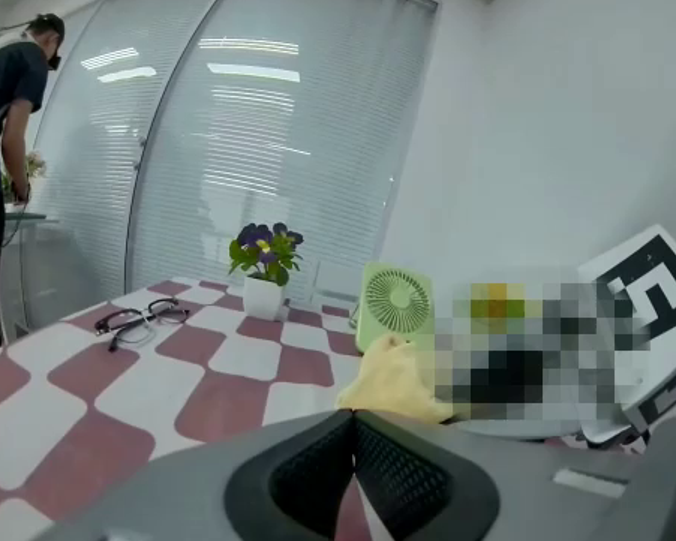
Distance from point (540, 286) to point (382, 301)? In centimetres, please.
41.0 centimetres
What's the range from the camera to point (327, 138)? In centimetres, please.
85.1 centimetres
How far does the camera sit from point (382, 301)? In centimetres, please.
34.8 centimetres
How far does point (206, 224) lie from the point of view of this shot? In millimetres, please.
852 millimetres
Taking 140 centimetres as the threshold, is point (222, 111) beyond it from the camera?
no
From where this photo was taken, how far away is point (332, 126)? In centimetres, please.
84.6 centimetres
